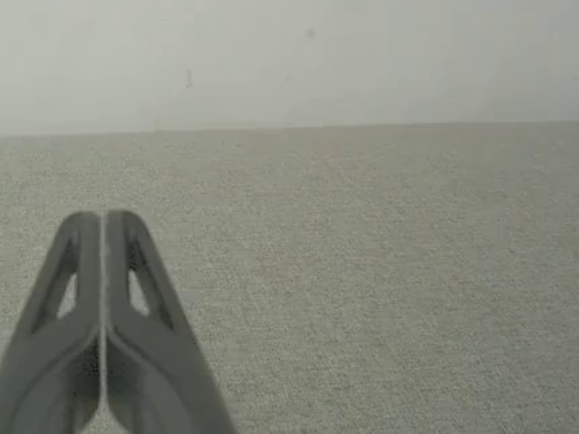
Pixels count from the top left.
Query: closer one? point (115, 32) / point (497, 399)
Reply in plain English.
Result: Point (497, 399).
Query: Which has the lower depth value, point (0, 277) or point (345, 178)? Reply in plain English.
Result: It looks like point (0, 277) is nearer.
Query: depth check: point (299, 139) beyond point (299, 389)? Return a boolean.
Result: true
